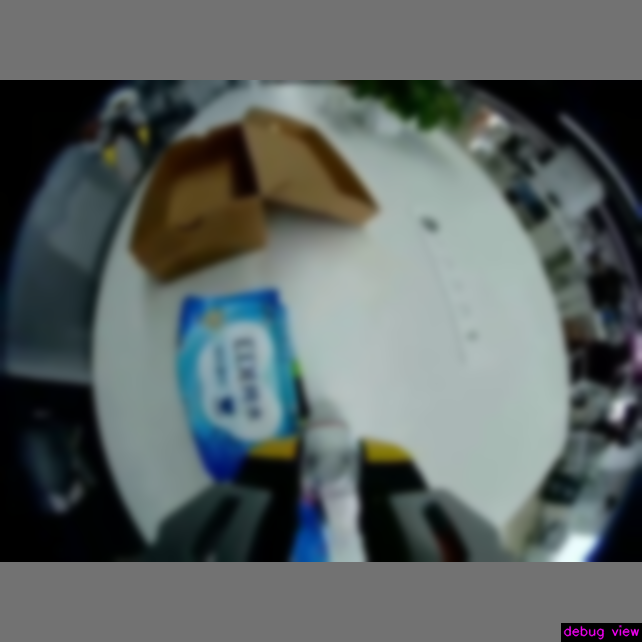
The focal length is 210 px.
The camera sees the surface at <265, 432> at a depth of 17.2 centimetres.
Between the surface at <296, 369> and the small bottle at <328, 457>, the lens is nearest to the small bottle at <328, 457>.
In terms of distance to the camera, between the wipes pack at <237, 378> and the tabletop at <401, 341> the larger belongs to the tabletop.
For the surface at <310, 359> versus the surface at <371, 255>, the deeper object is the surface at <371, 255>.
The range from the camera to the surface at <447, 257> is 30.4 centimetres.
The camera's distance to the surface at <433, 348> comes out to 26.0 centimetres.
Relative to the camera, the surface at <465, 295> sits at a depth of 29.4 centimetres.
